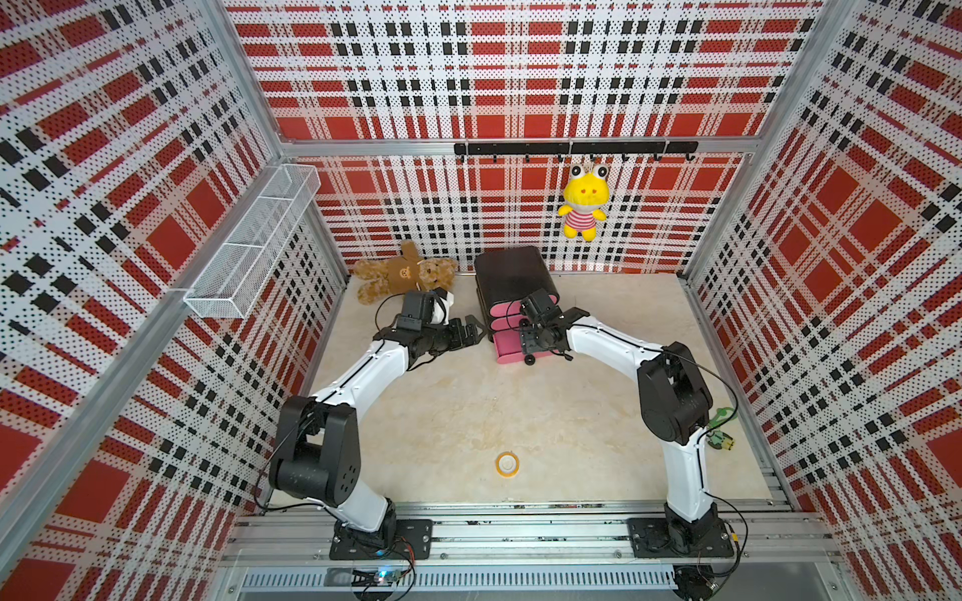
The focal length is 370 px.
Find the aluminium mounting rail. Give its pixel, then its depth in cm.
(478, 535), 76.5 cm
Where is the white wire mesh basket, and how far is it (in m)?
(234, 278), 0.710 m
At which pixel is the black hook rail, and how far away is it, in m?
(527, 152), 0.900 m
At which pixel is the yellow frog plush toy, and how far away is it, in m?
(585, 190), 0.930 m
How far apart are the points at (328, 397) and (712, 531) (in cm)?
79.0
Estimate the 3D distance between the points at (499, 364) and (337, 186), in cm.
67.1
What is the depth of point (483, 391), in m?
0.97
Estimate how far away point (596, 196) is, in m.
0.93
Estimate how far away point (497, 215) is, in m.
1.12
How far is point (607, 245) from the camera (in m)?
1.22
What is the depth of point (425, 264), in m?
1.14
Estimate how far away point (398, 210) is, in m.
1.09
